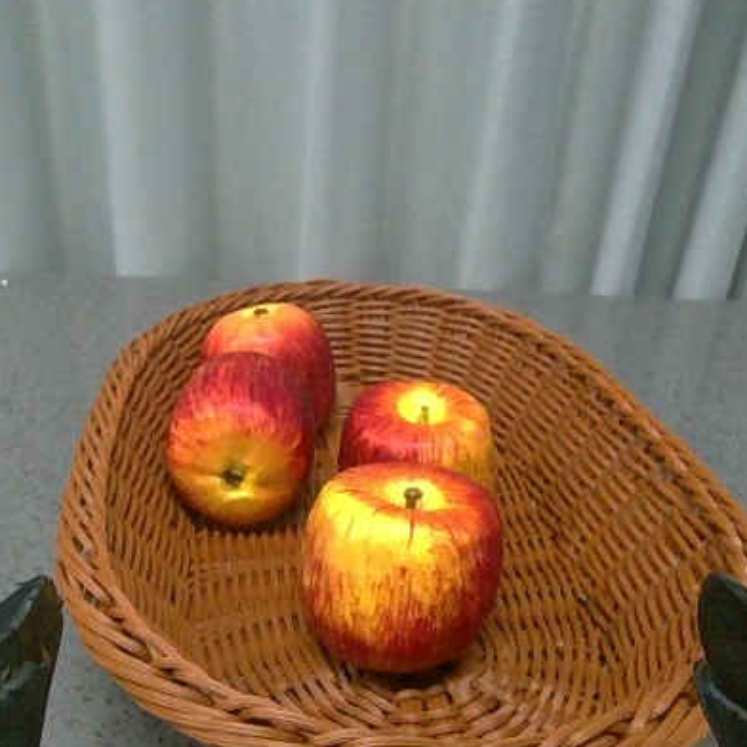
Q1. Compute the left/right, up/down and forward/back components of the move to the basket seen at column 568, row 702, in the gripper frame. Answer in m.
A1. 0.084 to the right, then 0.142 down, then 0.101 forward

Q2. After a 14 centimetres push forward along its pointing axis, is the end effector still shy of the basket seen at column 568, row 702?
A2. No.

